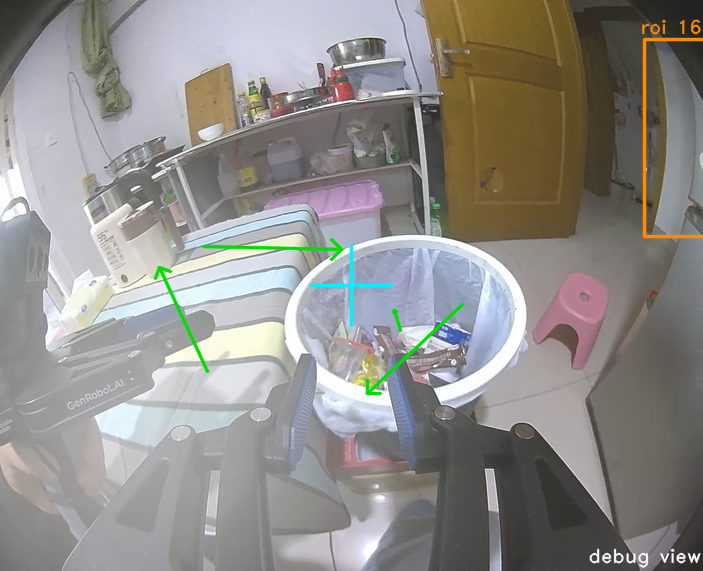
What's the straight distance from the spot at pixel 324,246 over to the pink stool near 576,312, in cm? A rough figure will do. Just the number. 73
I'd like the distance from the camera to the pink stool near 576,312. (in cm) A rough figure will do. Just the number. 58
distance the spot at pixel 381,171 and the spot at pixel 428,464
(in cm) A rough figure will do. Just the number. 146
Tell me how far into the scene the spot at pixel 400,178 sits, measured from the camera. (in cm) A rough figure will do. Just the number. 137
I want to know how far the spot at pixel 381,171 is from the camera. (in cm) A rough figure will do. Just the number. 133
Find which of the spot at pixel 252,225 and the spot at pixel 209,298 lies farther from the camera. spot at pixel 252,225
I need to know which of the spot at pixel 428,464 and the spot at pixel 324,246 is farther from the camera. spot at pixel 324,246
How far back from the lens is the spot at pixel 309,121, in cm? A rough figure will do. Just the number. 117
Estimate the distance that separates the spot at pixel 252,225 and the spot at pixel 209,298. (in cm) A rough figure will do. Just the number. 23
